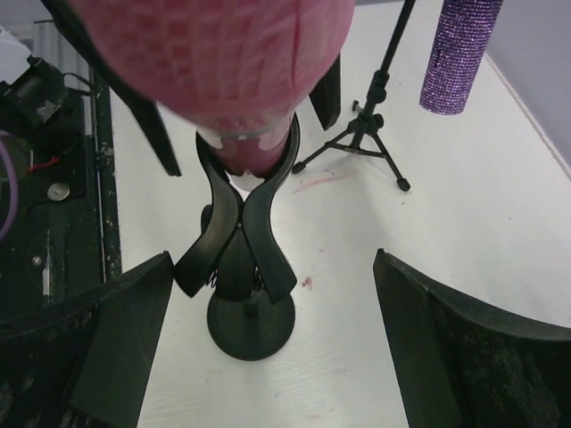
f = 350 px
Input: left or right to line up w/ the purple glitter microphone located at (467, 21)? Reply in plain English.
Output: Right, judging by the image.
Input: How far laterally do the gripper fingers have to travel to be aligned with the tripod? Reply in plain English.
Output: For the tripod: 12.0 cm to the right.
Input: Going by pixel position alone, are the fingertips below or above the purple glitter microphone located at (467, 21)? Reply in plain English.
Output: The fingertips appear below the purple glitter microphone located at (467, 21) in the image.
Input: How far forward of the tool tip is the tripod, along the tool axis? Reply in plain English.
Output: About 32.8 cm.
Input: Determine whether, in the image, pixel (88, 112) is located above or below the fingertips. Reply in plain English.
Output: Pixel (88, 112) appears above the fingertips in the image.
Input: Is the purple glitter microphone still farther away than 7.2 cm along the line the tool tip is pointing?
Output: Yep.
